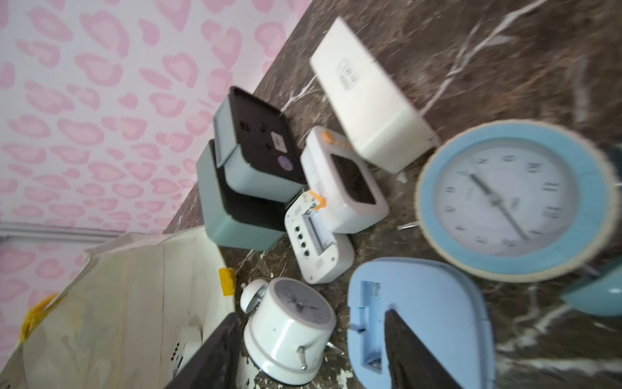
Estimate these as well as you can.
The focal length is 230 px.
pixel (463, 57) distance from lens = 20 cm.
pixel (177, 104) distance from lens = 49 cm.
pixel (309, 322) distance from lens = 19 cm.
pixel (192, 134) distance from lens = 56 cm.
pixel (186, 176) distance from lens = 66 cm.
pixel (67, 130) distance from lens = 47 cm.
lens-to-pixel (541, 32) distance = 16 cm.
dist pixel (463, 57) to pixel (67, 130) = 70 cm.
